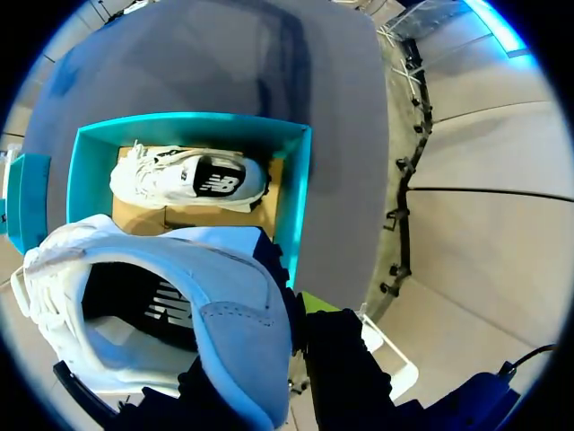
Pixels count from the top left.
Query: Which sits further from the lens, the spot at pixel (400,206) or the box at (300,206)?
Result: The spot at pixel (400,206) is more distant.
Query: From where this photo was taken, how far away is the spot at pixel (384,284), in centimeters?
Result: Estimated at 131.5 cm.
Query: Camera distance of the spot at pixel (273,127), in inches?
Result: It's about 7.8 in away.
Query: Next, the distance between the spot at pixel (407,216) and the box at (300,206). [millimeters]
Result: Roughly 1308 mm in a straight line.
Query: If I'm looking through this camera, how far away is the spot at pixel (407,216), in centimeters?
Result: The spot at pixel (407,216) sits about 118.0 cm away.
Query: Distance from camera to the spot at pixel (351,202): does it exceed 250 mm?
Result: yes
